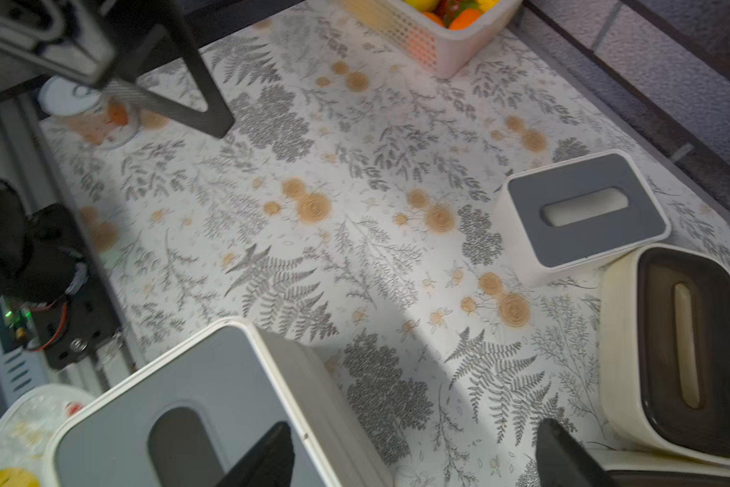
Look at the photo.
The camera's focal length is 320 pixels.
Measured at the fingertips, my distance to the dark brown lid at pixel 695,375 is 36.3 cm.
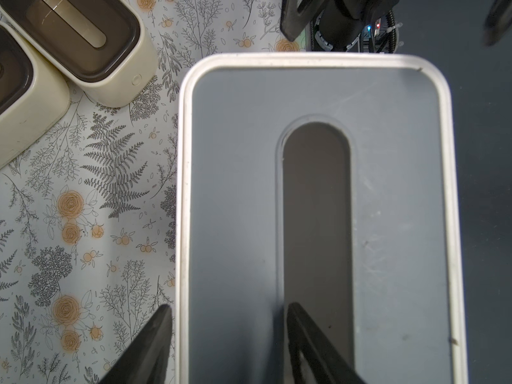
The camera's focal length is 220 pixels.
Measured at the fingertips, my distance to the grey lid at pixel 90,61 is 32.0 cm.
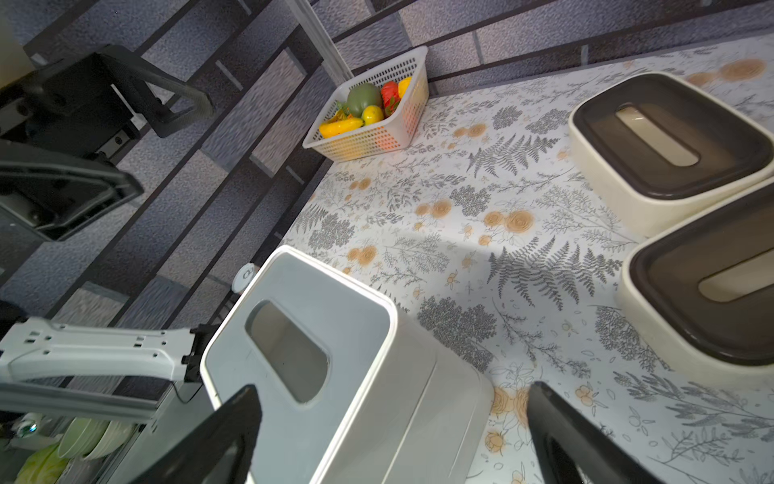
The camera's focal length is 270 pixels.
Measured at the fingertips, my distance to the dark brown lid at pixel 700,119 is 41.9 cm.
